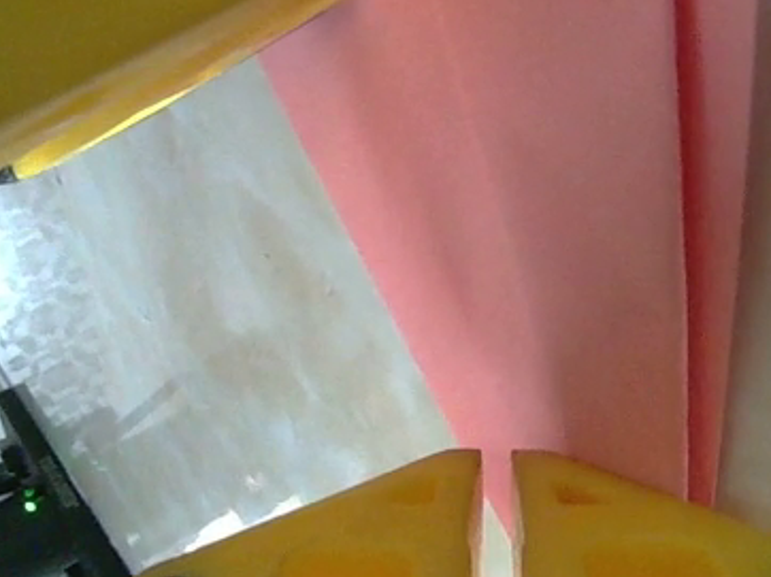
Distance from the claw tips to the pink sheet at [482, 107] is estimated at 0.043 m.
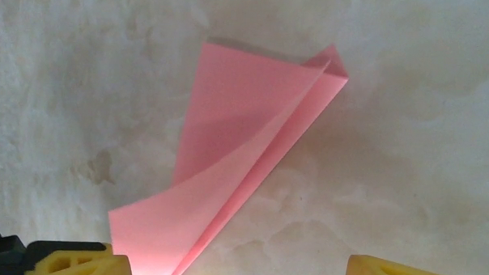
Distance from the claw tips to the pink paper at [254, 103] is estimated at 0.081 m.
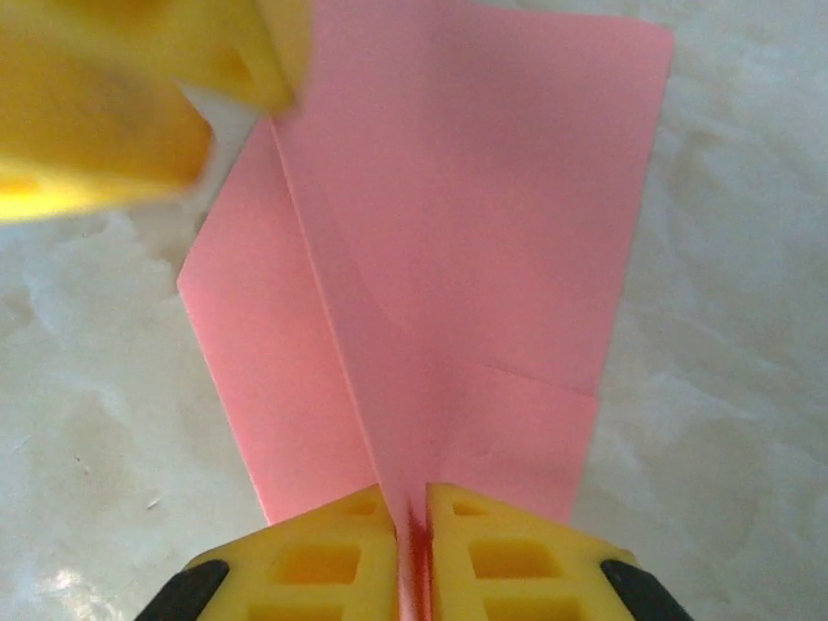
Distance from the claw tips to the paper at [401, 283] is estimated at 0.048 m.
